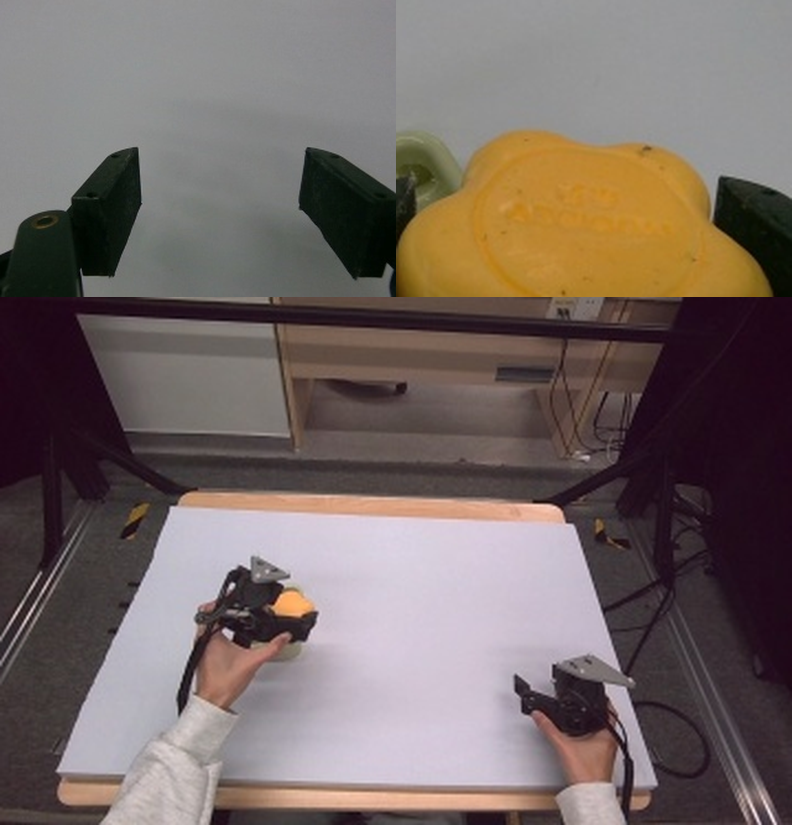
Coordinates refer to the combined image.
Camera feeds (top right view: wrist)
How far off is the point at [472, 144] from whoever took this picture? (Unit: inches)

The camera is 8.9in from the point at [472, 144].

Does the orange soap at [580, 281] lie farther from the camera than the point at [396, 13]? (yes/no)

no

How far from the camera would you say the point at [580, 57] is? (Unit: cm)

About 26.5cm.

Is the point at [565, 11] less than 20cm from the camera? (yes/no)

no

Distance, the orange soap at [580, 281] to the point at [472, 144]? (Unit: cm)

The distance is about 17.3cm.

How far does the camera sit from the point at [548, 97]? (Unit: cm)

The depth is 24.7cm.

